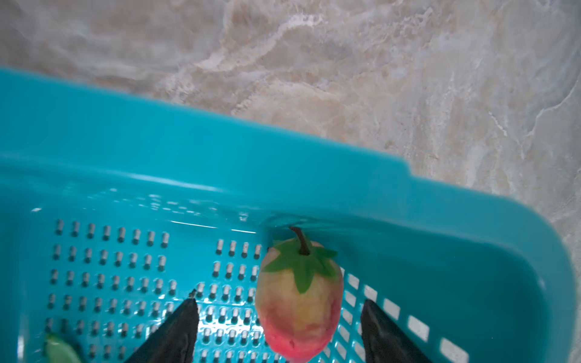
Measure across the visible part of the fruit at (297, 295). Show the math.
Real size ~ 4.6 cm
Edges: (256, 290), (342, 301)
Size in the image = sqrt((342 - 256)**2 + (301 - 290)**2) = 87 px
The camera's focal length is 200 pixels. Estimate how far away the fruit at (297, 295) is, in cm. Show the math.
Depth = focal length * real size / size in the image = 200 * 4.6 / 87 = 10.6 cm
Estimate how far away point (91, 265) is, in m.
0.133
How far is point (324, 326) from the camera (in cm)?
9.9
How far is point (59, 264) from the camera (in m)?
0.129
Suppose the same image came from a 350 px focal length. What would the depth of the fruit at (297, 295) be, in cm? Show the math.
Depth = focal length * real size / size in the image = 350 * 4.6 / 87 = 18.5 cm
